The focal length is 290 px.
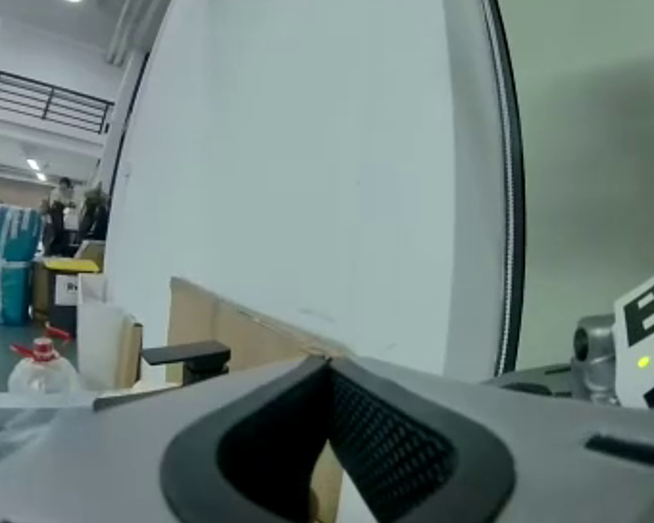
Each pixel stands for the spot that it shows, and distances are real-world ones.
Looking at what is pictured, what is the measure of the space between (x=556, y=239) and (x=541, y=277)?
0.058 meters

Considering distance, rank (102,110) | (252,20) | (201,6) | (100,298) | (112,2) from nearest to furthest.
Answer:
(252,20)
(201,6)
(100,298)
(112,2)
(102,110)

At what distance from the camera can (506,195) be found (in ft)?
1.258

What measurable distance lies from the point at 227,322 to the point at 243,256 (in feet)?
0.374

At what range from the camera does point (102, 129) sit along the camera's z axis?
472.7 cm

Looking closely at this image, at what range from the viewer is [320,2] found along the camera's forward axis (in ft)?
1.313

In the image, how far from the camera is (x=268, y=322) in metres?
0.401

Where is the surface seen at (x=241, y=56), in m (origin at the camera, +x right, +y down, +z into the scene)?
(-0.222, -0.516, 0.607)

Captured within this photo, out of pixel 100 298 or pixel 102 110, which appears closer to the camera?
pixel 100 298

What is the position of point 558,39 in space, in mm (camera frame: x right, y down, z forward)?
(385, -347, 309)

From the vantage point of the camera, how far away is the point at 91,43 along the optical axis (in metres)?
4.053

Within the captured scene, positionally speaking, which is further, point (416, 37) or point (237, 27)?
point (237, 27)

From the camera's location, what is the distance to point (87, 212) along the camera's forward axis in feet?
11.787

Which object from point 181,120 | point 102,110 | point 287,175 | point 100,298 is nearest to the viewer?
point 287,175

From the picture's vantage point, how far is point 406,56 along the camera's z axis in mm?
258

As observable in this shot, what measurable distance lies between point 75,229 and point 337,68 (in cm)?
546.9

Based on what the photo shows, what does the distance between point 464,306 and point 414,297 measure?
1.98 inches

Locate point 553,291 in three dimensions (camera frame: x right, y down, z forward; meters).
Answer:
(0.313, 0.051, 0.347)

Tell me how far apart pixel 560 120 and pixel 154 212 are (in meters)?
1.177

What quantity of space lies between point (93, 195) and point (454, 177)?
5206 millimetres

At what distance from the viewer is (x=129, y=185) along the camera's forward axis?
146.5cm

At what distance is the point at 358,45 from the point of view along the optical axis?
32.1cm
